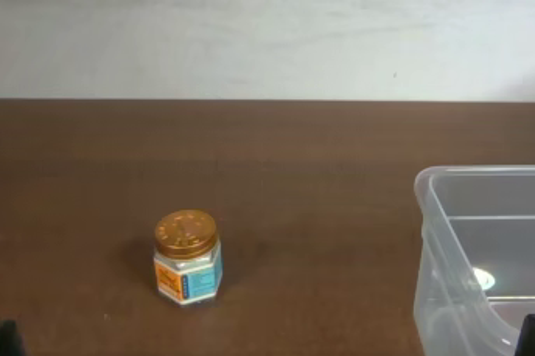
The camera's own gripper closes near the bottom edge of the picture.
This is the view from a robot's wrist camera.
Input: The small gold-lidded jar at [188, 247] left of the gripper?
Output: yes
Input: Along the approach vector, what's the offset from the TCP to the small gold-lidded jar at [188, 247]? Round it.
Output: around 8 inches
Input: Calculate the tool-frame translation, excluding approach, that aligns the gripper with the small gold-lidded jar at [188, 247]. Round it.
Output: left: 2 inches, down: 4 inches
